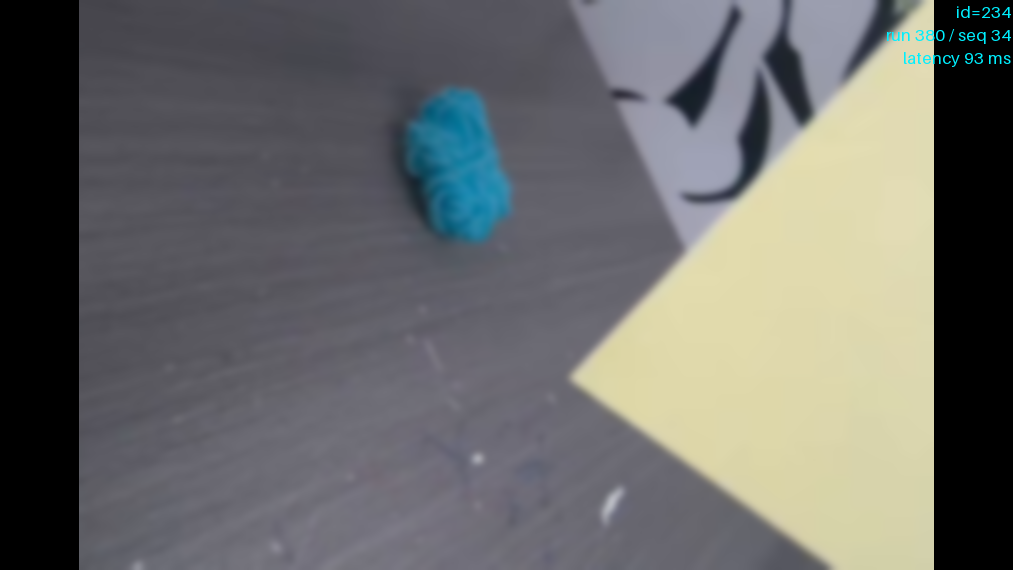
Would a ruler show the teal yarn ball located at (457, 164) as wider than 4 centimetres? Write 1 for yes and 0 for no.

1

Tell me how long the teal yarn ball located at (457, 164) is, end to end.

roughly 9.0 centimetres

